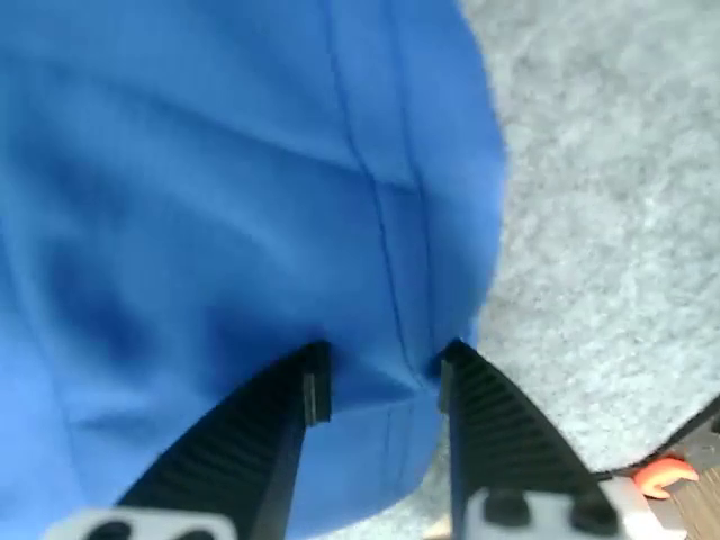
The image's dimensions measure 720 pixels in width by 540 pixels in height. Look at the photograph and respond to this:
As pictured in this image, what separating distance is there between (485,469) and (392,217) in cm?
4.9

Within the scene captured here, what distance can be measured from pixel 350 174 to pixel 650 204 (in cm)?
6.9

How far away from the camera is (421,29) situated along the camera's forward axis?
0.082m

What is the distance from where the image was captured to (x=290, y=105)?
85 millimetres

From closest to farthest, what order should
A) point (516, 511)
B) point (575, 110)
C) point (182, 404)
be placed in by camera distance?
point (516, 511) < point (575, 110) < point (182, 404)

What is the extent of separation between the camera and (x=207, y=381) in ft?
0.377

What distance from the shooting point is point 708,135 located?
10.2cm

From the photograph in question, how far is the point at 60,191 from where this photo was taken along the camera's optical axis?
86mm

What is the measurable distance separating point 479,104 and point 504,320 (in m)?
0.062

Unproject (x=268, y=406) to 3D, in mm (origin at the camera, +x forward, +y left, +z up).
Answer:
(104, 18, -28)

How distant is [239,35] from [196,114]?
0.048 ft

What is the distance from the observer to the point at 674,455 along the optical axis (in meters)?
0.187

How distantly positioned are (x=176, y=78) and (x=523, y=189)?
7.0 centimetres

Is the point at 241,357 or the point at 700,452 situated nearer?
the point at 241,357

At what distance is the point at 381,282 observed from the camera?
10.9cm

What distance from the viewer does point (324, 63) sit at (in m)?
0.082

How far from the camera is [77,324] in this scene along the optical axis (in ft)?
0.329

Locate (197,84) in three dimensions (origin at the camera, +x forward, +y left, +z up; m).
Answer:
(0.081, 0.025, 0.030)

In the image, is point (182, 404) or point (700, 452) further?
point (700, 452)

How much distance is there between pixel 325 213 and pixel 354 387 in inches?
1.90

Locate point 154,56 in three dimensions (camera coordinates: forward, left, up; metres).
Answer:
(0.078, 0.031, 0.033)

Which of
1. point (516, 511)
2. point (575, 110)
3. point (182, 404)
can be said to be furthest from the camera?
point (182, 404)

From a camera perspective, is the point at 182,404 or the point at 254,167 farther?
the point at 182,404
